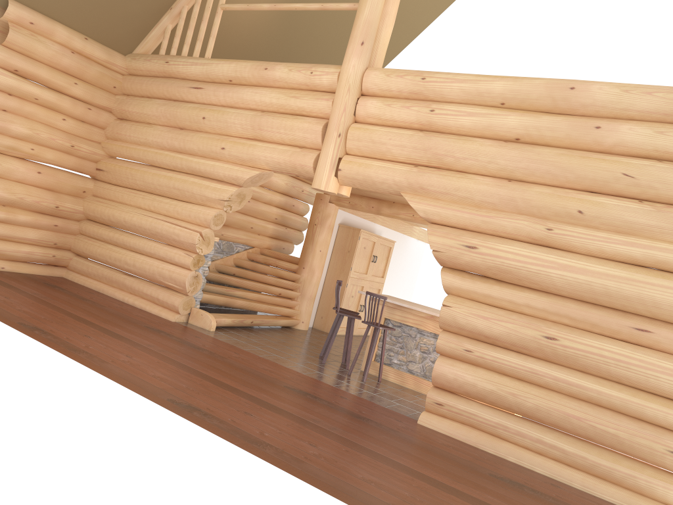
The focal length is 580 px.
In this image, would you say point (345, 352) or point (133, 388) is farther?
point (345, 352)

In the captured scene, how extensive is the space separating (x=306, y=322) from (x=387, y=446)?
660 cm

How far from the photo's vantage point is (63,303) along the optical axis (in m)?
8.75

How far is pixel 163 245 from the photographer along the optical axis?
32.9 feet

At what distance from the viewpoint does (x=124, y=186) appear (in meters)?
10.9

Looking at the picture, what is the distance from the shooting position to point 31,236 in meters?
10.4

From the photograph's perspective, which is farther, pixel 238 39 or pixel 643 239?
pixel 238 39

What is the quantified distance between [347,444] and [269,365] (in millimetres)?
2722

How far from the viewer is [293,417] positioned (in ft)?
19.9

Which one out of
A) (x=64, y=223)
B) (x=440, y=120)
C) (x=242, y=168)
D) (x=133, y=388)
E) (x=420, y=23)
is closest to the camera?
(x=133, y=388)

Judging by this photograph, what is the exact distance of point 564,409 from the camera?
6.40 m

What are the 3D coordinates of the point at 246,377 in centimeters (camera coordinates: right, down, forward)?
(-112, 154, 723)

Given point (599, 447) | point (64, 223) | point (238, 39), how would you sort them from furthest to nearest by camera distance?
point (238, 39), point (64, 223), point (599, 447)

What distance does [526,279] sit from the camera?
6.83 m

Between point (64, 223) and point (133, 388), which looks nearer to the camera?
point (133, 388)

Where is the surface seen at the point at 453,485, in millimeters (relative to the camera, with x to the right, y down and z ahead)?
(1059, 2116, 5292)

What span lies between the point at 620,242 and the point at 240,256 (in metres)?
8.03

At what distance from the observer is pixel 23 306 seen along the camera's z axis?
7874 mm

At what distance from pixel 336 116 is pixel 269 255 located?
5.21 meters

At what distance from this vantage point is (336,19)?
1311cm

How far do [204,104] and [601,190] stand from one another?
21.5 feet

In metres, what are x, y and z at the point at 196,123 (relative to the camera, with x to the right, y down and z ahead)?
(-2.40, -2.21, 9.99)

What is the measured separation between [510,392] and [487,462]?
86 centimetres
